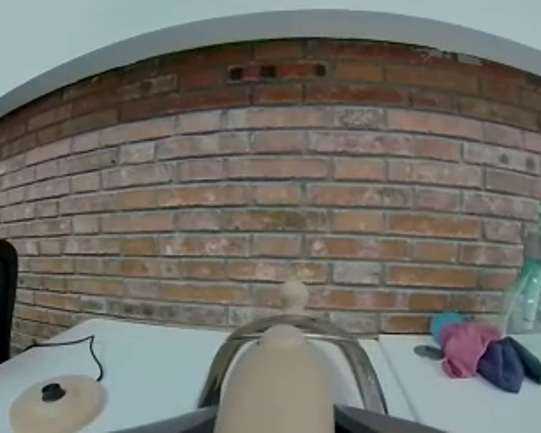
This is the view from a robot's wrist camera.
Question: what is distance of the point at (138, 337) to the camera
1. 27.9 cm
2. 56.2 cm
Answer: 2.

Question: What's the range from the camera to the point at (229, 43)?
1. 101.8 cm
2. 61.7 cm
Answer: 2.

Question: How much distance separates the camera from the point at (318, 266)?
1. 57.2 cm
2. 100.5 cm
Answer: 1.

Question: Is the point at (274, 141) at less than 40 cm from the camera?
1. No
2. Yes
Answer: 1.

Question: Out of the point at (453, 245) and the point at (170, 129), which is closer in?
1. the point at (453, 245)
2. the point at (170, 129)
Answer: 1.

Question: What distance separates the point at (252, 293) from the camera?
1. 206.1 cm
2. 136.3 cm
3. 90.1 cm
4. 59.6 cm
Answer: 4.

